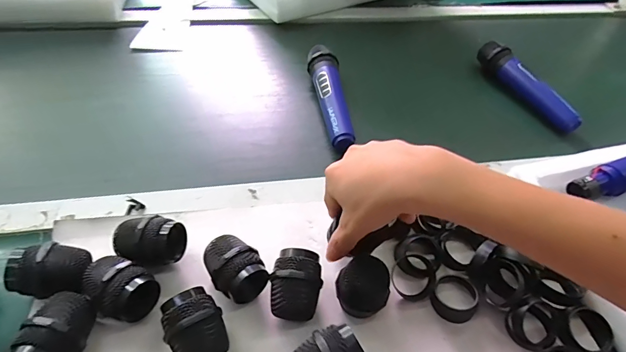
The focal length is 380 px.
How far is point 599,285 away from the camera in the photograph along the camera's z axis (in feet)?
0.788

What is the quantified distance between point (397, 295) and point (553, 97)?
1.367ft

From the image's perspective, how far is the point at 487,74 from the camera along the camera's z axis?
65.8cm

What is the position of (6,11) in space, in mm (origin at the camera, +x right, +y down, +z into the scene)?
(-511, -275, 633)

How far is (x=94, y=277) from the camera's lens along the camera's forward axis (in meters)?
0.324

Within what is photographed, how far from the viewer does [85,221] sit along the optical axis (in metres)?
0.405

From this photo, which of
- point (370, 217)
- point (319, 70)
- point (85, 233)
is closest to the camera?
point (370, 217)

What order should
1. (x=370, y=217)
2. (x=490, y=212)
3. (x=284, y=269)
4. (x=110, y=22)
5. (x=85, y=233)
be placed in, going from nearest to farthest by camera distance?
(x=490, y=212) < (x=370, y=217) < (x=284, y=269) < (x=85, y=233) < (x=110, y=22)

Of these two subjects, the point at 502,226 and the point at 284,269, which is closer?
the point at 502,226

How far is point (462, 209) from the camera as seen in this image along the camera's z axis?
0.245 meters

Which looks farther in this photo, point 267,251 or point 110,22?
point 110,22

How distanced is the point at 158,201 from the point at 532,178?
1.406ft

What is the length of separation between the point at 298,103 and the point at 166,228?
30.3 cm

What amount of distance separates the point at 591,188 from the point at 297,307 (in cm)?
36.0

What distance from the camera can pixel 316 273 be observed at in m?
0.350

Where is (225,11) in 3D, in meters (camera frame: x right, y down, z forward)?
(-0.174, -0.324, 0.749)

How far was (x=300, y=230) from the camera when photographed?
421 mm

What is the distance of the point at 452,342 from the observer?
13.74 inches

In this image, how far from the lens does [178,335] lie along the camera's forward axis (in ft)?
0.997

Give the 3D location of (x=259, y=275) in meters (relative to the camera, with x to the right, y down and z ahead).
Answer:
(-0.049, 0.090, 0.346)

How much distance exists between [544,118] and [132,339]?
0.621 meters

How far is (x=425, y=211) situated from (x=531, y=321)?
0.711 feet

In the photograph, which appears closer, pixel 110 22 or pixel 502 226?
pixel 502 226
